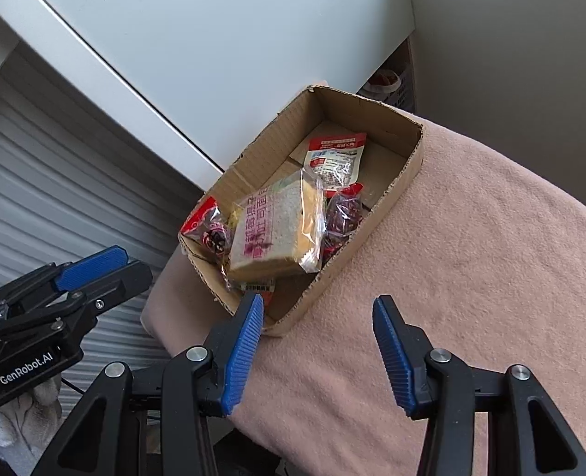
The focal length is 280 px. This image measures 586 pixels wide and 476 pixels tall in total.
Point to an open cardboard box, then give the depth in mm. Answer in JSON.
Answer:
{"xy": [409, 166], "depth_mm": 241}

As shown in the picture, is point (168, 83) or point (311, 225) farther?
point (168, 83)

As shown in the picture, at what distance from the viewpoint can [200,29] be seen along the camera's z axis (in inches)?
9.94

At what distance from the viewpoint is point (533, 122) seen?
0.494 meters

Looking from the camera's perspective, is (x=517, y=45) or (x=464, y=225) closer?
(x=464, y=225)

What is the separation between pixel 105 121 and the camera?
1.083 ft

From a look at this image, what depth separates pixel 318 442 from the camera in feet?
0.758

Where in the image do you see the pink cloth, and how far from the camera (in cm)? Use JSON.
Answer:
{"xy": [520, 258], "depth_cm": 21.5}

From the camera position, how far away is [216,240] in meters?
0.305

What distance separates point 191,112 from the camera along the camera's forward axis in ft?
1.029

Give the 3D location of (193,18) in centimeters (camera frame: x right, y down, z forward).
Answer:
(-11.9, -24.6, 23.8)

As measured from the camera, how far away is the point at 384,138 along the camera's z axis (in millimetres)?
302

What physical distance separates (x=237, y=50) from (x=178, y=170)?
0.571 ft

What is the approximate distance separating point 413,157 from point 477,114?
2.117 feet

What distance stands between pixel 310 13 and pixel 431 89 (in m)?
0.535

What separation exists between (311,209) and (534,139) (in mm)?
746

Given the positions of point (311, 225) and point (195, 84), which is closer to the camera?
point (311, 225)

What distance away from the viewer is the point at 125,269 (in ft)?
0.445

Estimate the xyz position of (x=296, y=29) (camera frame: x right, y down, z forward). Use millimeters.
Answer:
(-1, -309, 342)
